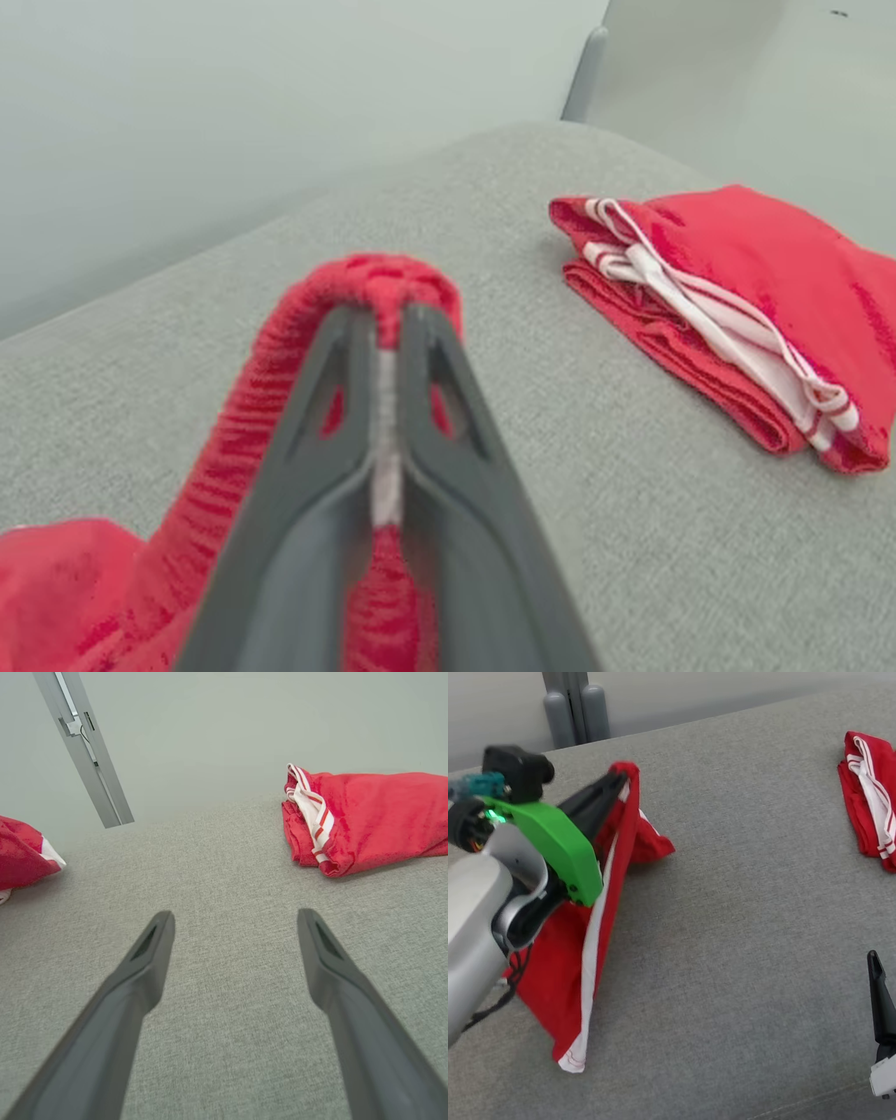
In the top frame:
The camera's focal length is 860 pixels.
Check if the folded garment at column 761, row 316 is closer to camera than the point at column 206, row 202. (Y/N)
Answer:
Y.
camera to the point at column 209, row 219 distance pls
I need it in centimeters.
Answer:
About 78.7 centimeters.
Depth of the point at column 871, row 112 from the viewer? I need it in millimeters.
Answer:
About 1813 millimeters.
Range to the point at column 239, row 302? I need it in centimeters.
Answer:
About 41.7 centimeters.
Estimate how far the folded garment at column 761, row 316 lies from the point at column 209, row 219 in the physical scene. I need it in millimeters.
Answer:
About 531 millimeters.
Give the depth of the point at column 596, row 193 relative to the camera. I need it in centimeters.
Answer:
About 56.8 centimeters.
